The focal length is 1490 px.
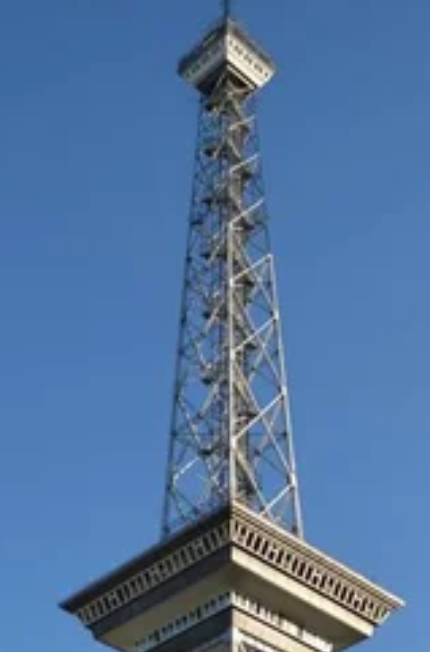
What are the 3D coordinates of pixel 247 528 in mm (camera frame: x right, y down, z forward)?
(1235, 7708, 56187)

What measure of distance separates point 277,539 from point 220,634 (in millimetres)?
4289

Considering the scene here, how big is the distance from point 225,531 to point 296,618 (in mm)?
5689

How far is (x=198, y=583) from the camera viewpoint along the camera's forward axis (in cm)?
5667

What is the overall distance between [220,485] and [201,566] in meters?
6.53

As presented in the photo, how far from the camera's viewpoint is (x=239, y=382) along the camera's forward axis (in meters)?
66.0

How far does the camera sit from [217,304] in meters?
69.4

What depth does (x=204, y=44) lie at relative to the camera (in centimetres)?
7631

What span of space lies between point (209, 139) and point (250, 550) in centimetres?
2634

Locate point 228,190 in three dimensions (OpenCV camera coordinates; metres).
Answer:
(0.66, -6.41, 72.68)

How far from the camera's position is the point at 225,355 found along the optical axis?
6657 cm

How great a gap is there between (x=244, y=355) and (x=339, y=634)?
46.0 ft

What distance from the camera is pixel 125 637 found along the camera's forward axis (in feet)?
196

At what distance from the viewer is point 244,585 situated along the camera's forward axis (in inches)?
2230

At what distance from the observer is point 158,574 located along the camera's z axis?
58217 millimetres

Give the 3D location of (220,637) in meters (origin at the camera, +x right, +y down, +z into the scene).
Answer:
(0.20, 12.00, 56.63)

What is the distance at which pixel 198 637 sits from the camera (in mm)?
57651
